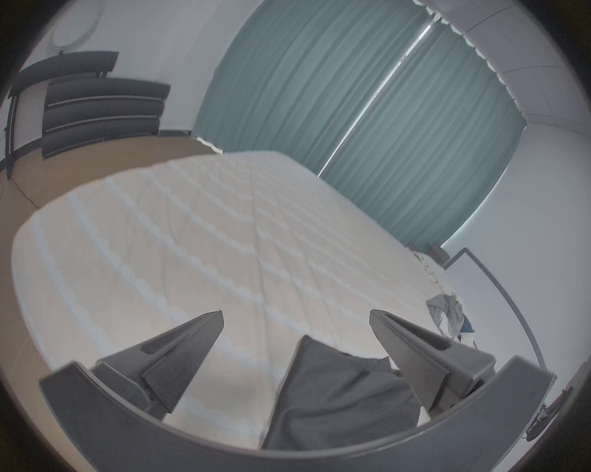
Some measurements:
Looking at this photo, what's the depth of point [260, 150]? Roughly is fine.

1.6 metres

What's the as-the-crow-flies distance from point [266, 248] to point [260, 150]? Roughly is fine.

1.6 metres

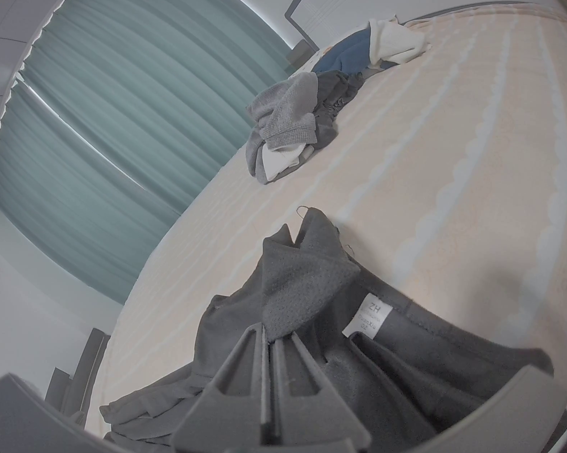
Looking at this photo, what's the depth of point [408, 297]? Roughly is fine.

0.1 metres

What's the as-the-crow-flies distance from point [109, 326] to point [395, 198]? Roughly is fine.

2.8 metres

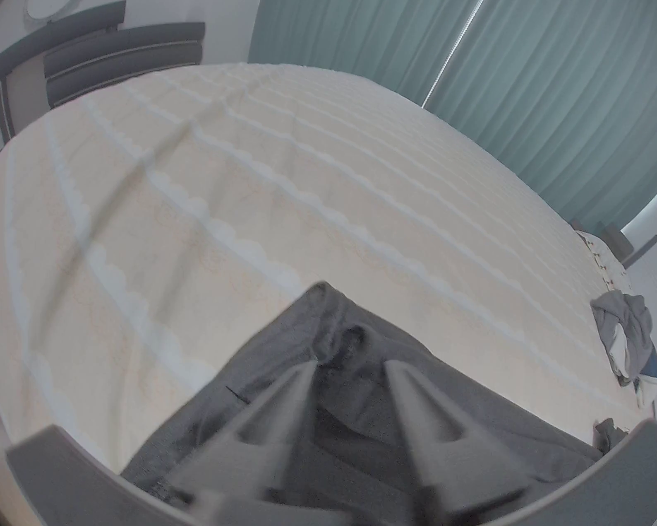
Looking at this photo, what's the depth of point [464, 253]? Roughly is fine.

0.2 metres

What's the as-the-crow-flies distance from point [464, 253] to point [324, 288]? Roughly is fine.

0.2 metres

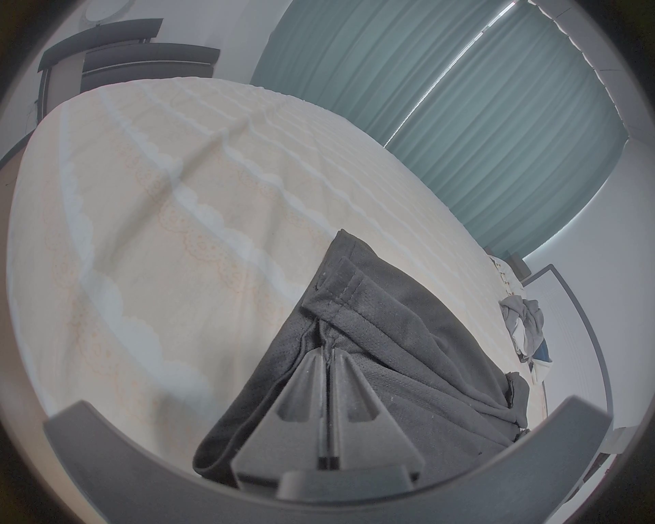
Looking at this photo, what's the depth of point [370, 239]? Roughly is fine.

0.2 metres

